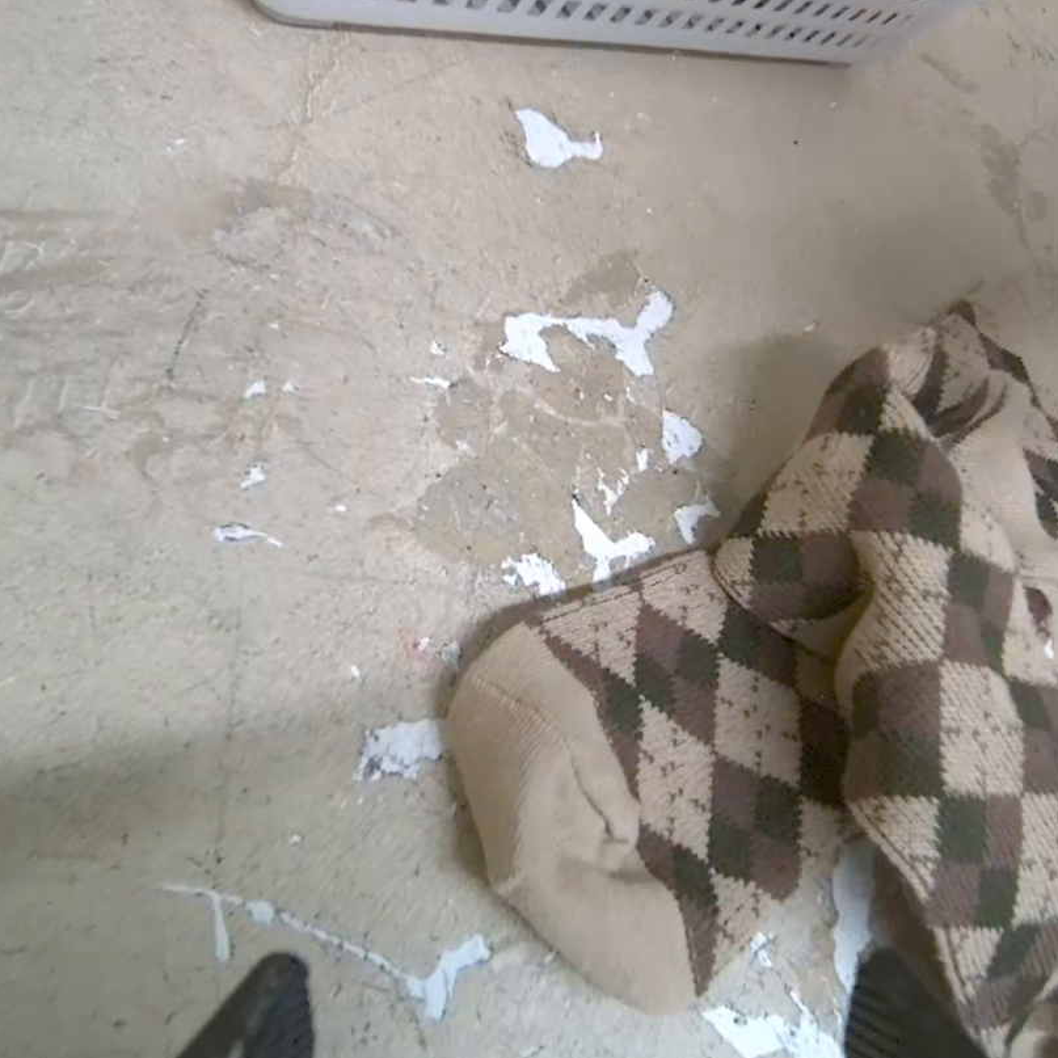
Query: the argyle sock at column 643, row 726 how wide
Result: 80 millimetres
Query: Checking: how far is the argyle sock at column 643, row 726 from my camera right now?
Result: 195 millimetres
